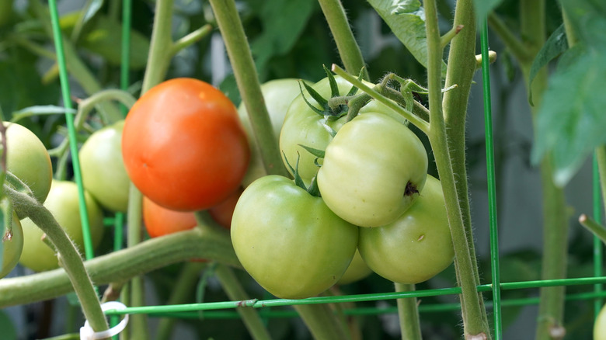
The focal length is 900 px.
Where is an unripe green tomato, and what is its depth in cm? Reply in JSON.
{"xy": [372, 170], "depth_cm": 44.7}
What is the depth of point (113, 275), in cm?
59.4
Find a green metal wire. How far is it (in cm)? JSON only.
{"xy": [492, 181], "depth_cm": 47.7}
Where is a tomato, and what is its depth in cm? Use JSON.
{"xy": [184, 146], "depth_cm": 59.3}
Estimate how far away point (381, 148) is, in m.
0.446
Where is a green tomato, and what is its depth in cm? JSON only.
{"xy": [290, 239], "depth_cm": 47.4}
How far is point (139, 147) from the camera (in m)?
0.601
